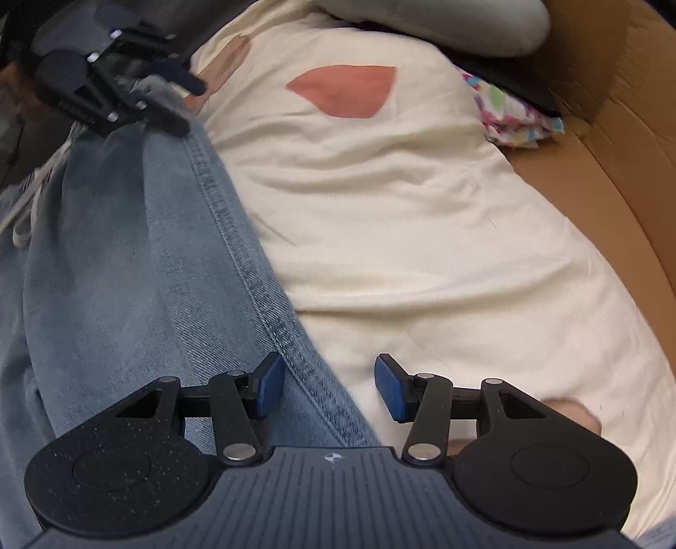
(1) Is it the spot at pixel (288, 162) or the spot at pixel (316, 22) that's farther from the camera?
Solution: The spot at pixel (316, 22).
(2) Is it the spot at pixel (438, 428) or the spot at pixel (365, 205) that's farther from the camera?
Solution: The spot at pixel (365, 205).
(3) What depth does the camera see the spot at pixel (567, 373) at (cm)? A rough figure will do.
Solution: Estimated at 13 cm.
(4) How far back from the lens is the spot at pixel (89, 354) (cm)? A rough figure will do.
Solution: 14 cm from the camera.
(5) Distance of the spot at pixel (518, 381) from the lens (cm)? A rough figure will do.
Solution: Around 13 cm.
